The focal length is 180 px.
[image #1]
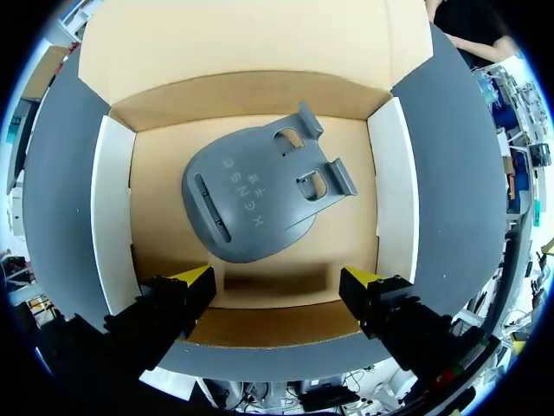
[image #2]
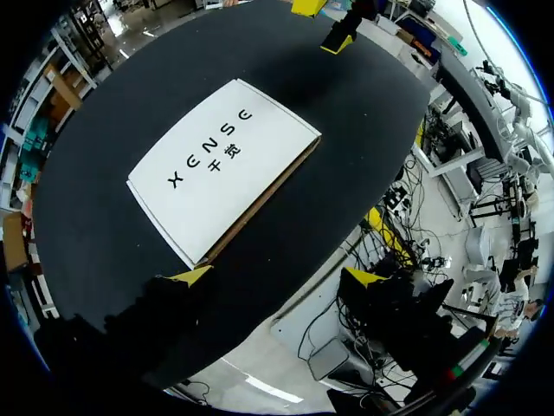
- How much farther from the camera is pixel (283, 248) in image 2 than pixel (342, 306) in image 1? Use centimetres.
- 10.2 cm
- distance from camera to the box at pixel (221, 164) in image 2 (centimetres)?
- 17.8 cm
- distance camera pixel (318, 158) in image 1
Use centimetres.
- 9.3 cm
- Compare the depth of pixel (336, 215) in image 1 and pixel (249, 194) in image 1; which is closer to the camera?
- Pixel (249, 194) in image 1
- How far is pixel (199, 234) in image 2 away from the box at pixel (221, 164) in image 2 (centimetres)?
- 7.3 cm
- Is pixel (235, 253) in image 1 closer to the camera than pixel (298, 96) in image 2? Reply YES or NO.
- YES
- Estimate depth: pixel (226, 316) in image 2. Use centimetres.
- 18.7 cm
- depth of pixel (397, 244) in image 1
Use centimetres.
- 9.2 cm
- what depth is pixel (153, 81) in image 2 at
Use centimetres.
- 23.5 cm
